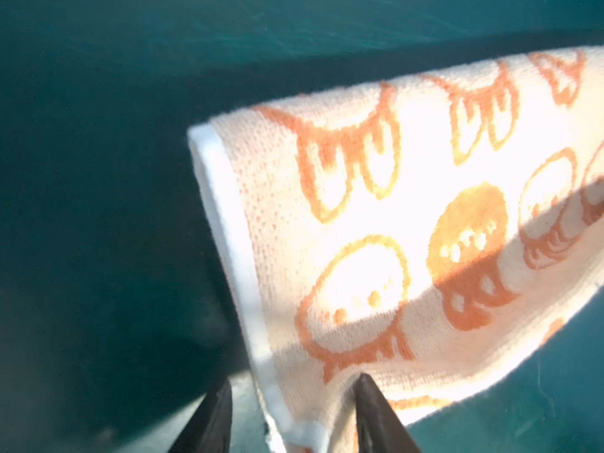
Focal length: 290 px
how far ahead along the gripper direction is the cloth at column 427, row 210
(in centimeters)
3.3 centimeters

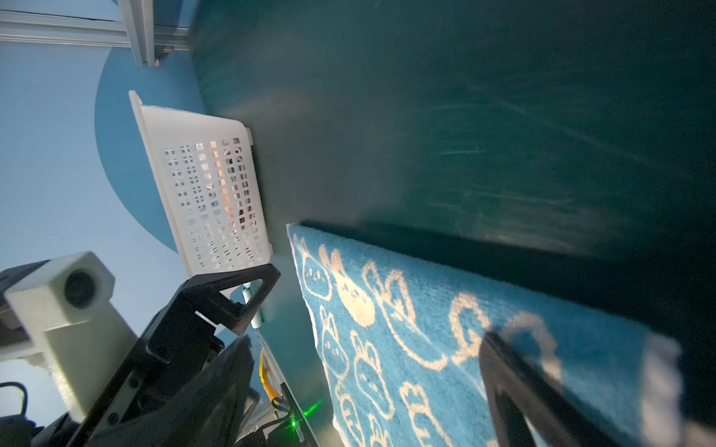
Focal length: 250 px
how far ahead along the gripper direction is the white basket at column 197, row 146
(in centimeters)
20.9 centimeters

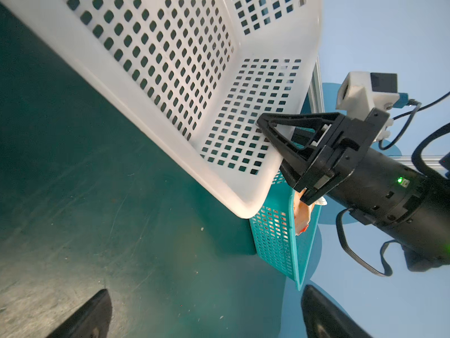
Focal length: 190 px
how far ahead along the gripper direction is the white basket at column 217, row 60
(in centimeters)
24.7 centimeters

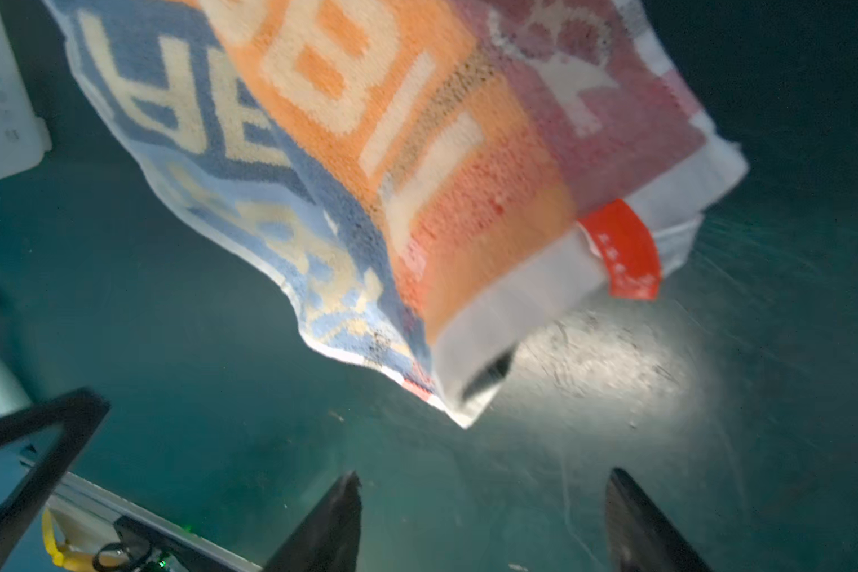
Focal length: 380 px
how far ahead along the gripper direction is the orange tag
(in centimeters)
2.6 centimeters

